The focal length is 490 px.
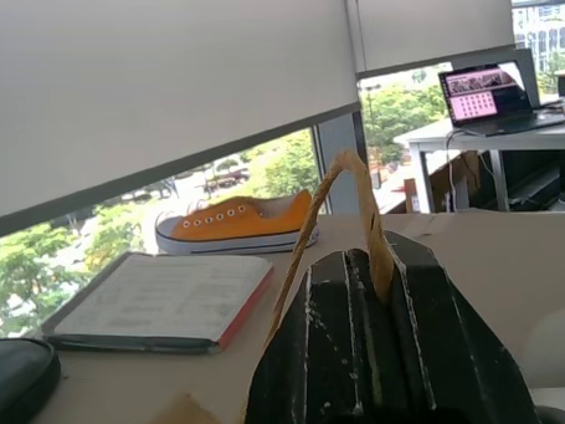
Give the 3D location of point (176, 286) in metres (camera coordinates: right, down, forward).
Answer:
(-0.131, 0.094, 0.625)

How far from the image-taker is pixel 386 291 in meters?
0.072

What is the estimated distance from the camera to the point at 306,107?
3.497ft

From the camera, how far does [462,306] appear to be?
0.217 feet

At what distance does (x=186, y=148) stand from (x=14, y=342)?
1.403 feet

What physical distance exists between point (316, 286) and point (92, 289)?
66.5 centimetres

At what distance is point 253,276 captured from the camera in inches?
24.22

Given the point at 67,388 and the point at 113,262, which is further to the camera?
the point at 113,262

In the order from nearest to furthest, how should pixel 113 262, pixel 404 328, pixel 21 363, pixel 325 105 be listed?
pixel 404 328 < pixel 21 363 < pixel 113 262 < pixel 325 105

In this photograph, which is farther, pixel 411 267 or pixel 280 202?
pixel 280 202

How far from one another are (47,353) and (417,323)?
0.537m

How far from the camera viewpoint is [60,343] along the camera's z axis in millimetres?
581

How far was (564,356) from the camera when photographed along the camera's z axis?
18.8 centimetres

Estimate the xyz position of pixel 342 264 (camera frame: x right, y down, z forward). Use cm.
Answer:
(1.0, 0.8, 8.0)

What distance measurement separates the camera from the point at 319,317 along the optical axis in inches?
2.61

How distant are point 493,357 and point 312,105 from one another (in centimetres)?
105.3

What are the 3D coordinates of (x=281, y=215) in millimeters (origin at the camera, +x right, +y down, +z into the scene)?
(-1, 6, 816)

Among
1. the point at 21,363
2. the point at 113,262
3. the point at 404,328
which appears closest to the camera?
the point at 404,328

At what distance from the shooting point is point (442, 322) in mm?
63

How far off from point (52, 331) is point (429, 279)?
600 millimetres

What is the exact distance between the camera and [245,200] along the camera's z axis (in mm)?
872
